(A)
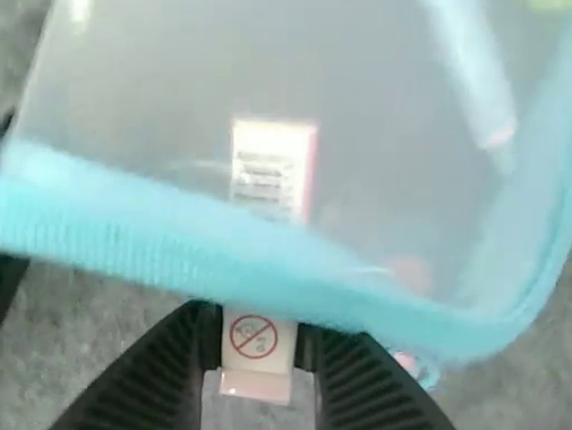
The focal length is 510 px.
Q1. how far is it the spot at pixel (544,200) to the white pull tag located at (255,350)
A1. ~11.8 cm

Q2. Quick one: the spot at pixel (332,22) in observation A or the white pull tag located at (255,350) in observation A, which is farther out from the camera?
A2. The spot at pixel (332,22) in observation A

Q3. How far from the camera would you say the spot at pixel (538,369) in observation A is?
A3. ~20.5 cm

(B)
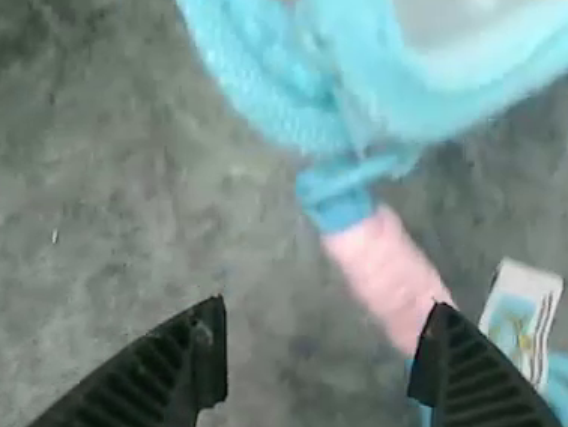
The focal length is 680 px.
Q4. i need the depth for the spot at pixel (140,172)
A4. ~17.1 cm

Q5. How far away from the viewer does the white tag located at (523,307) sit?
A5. ~19.5 cm

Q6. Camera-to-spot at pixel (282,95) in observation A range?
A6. ~16.8 cm

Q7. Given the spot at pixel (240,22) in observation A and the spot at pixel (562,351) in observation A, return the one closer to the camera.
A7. The spot at pixel (240,22) in observation A

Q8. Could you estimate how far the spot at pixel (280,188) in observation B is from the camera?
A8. ~17.8 cm

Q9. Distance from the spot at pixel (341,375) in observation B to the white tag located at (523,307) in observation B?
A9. ~5.7 cm

